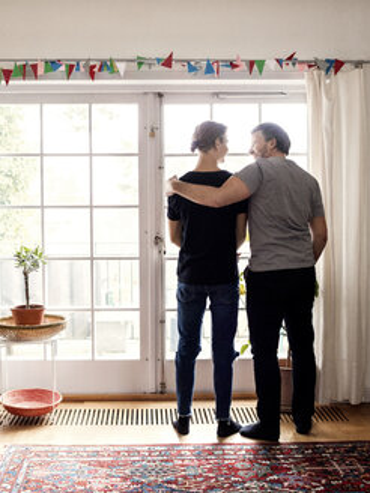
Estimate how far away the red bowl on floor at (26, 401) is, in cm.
381.7
